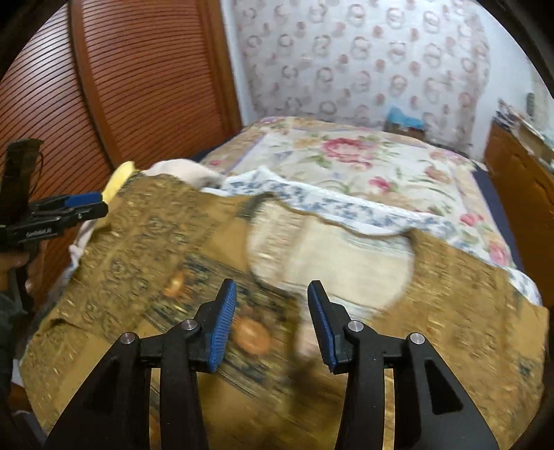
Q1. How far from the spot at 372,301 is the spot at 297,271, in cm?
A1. Just about 7 centimetres.

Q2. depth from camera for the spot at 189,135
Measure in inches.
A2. About 36 inches from the camera.

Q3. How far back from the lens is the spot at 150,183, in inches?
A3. Around 10 inches.

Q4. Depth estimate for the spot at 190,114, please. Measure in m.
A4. Looks like 0.88 metres.

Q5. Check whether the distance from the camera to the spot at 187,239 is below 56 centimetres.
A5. yes

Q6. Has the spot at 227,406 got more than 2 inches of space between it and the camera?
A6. yes

